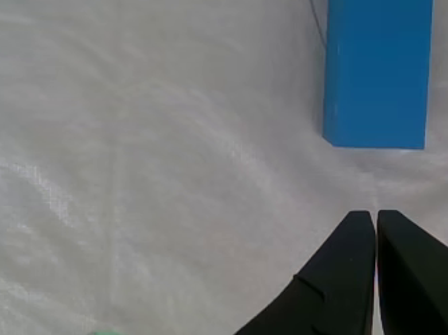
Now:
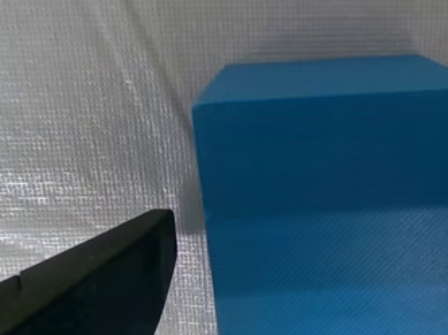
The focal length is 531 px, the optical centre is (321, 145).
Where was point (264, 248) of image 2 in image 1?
[358, 8]
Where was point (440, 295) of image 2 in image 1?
[415, 34]
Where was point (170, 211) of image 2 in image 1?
on the gripper
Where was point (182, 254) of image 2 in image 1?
[300, 54]
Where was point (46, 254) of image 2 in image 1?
[242, 46]
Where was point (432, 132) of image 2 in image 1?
out of view
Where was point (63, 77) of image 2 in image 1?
out of view
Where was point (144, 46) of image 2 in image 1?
out of view
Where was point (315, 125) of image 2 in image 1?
out of view
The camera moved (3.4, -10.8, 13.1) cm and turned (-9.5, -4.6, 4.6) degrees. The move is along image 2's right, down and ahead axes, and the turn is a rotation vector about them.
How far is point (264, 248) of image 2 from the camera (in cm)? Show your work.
Same point in image 1: (358, 8)
Lens distortion: small
Corrected for the turn = (358, 8) rotated by (9.5, 4.6, -4.6) degrees = (389, -97)
Disparity in y = -97 − 248 = -345 px
Pixels from centre = -97 − 145 = -242 px
Depth = (focal length × move down − pixels from centre × move ahead) ÷ disparity = (531 × (-10.8) − (-242) × 13.1) ÷ (-345) = (-5734.8 − (-3170.2)) ÷ (-345) = -2564.6 ÷ (-345) = 7.4 cm
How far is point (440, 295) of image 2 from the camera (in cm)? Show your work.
Same point in image 1: (415, 34)
Lens distortion: small
Corrected for the turn = (415, 34) rotated by (9.5, 4.6, -4.6) degrees = (452, -75)
Disparity in y = -75 − 295 = -370 px
Pixels from centre = -75 − 145 = -220 px
Depth = (focal length × move down − pixels from centre × move ahead) ÷ disparity = (531 × (-10.8) − (-220) × 13.1) ÷ (-370) = (-5734.8 − (-2882)) ÷ (-370) = -2852.8 ÷ (-370) = 7.7 cm
